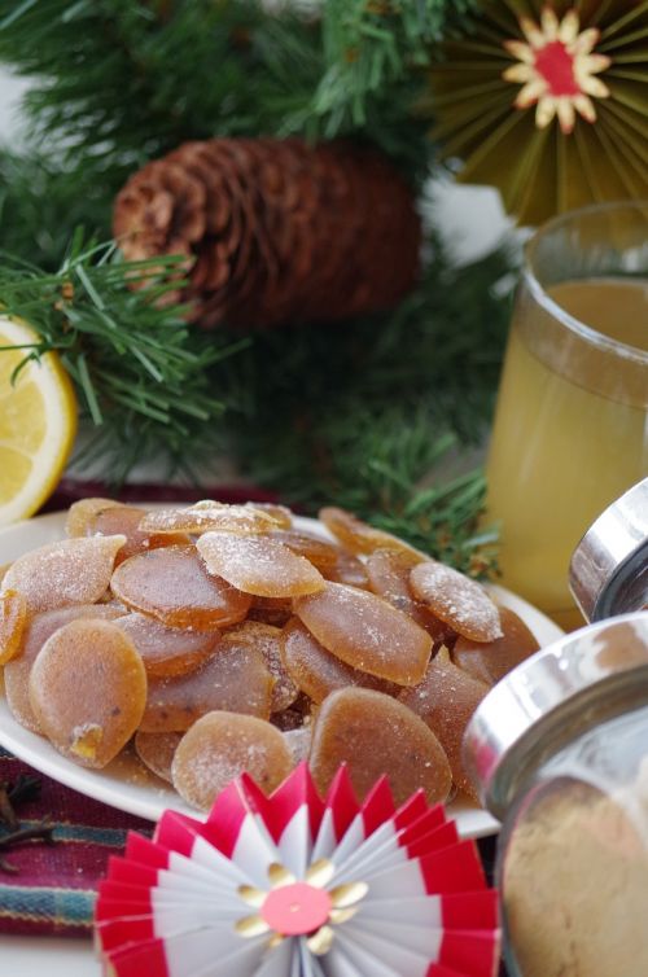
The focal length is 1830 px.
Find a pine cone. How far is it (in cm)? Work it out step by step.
Pixel: (274, 229)
Endpoints: (115, 209), (419, 245)
Size in the image = sqrt((419 - 115)^2 + (245 - 209)^2) = 306 px
Actual size: about 9.7 cm
Depth = focal length * actual size / size in the image = 1830 * 9.7 / 306 = 58.0 cm
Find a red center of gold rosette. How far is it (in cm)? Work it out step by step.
Pixel: (296, 908)
Endpoints: (259, 914), (332, 903)
Size in the image = sqrt((332 - 259)^2 + (914 - 903)^2) = 74 px
Actual size: about 1.5 cm
Depth = focal length * actual size / size in the image = 1830 * 1.5 / 74 = 37.1 cm
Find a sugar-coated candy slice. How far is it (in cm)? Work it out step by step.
Pixel: (88, 691)
Endpoints: (87, 620), (90, 766)
Size in the image = sqrt((90 - 87)^2 + (766 - 620)^2) = 146 px
Actual size: about 3.4 cm
Depth = focal length * actual size / size in the image = 1830 * 3.4 / 146 = 42.6 cm
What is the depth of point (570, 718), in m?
0.389
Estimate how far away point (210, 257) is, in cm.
56.7
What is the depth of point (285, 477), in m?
0.613
